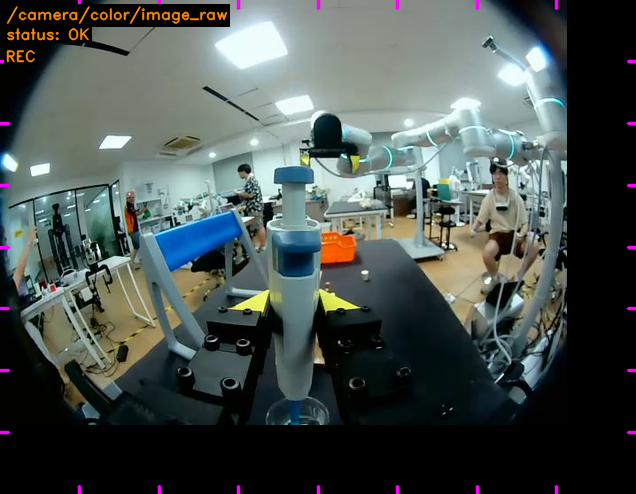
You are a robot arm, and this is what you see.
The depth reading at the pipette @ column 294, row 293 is 0.1m.
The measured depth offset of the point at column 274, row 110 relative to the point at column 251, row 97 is 0.6m.
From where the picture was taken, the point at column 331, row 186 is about 5.3m away.
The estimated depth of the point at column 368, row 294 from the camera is 0.5m.
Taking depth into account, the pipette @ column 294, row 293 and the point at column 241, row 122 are 4.0m apart.
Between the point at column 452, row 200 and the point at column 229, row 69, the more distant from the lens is the point at column 452, row 200.
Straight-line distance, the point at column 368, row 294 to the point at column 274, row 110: 3.5m.
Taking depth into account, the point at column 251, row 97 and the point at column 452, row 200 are 3.4m apart.
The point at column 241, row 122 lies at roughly 3.4m from the camera.
